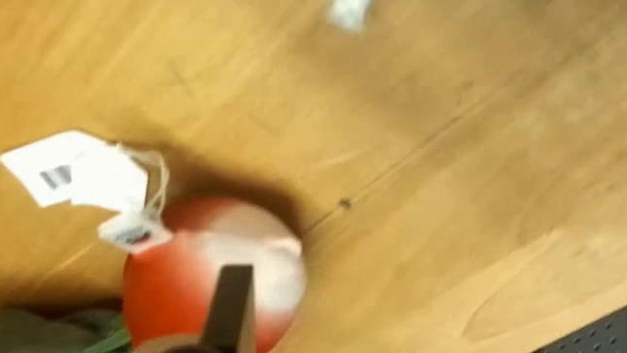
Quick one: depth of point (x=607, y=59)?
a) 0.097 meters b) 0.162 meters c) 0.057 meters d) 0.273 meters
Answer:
d
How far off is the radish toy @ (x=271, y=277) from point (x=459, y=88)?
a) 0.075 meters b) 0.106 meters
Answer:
b
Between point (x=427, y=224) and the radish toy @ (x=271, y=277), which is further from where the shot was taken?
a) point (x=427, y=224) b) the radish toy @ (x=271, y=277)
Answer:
a
